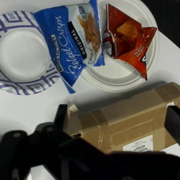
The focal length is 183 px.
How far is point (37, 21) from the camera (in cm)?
24.8
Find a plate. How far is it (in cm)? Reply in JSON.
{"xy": [115, 86], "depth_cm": 40.8}
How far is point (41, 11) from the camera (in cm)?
25.2
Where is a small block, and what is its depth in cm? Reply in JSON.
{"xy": [72, 110], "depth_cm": 37.1}
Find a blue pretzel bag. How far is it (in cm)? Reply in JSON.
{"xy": [70, 39], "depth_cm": 31.0}
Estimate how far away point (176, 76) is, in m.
0.479
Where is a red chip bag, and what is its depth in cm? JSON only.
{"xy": [130, 42], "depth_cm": 36.2}
